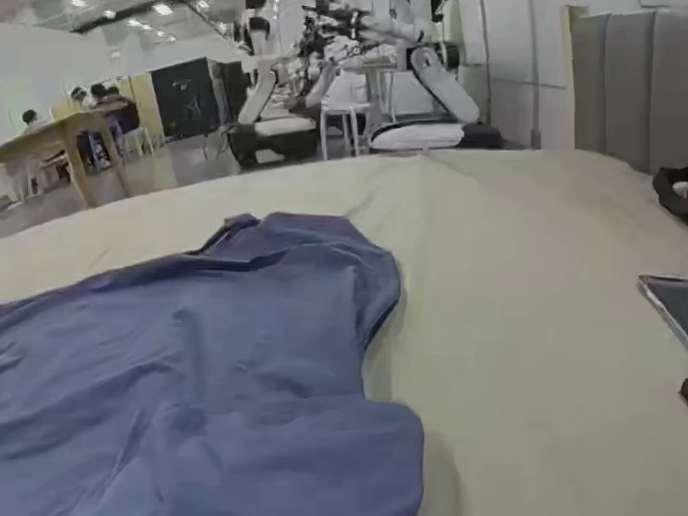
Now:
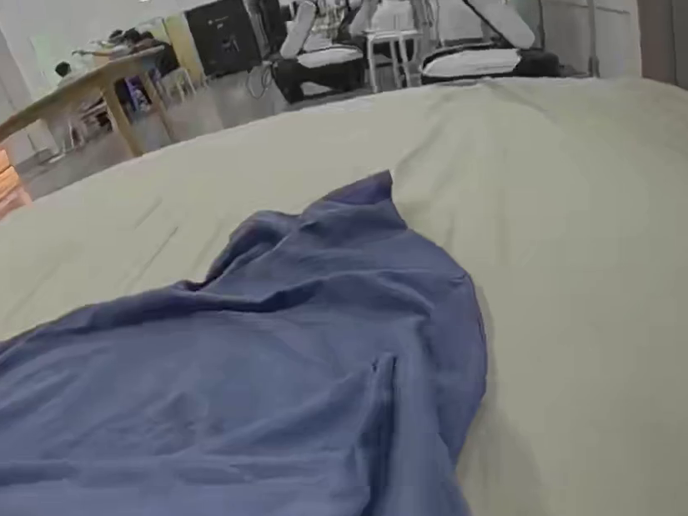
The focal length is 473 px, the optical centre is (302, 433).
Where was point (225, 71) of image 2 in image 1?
[184, 133]
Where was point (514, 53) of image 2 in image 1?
[458, 128]
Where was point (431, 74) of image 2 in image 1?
[378, 146]
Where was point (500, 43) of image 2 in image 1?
[447, 118]
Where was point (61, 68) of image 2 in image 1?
[27, 115]
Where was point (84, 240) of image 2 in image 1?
[38, 279]
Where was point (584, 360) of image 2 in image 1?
[498, 382]
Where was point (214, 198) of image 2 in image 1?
[165, 246]
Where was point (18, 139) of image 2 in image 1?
out of view
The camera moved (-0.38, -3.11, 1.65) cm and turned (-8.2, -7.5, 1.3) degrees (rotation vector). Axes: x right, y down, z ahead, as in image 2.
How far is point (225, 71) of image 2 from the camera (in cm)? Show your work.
Same point in image 1: (184, 133)
Lens distortion: too large to triangulate
Depth ≈ 590.0 cm
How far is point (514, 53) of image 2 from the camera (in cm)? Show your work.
Same point in image 1: (458, 128)
Lens distortion: too large to triangulate
Depth ≈ 163.1 cm
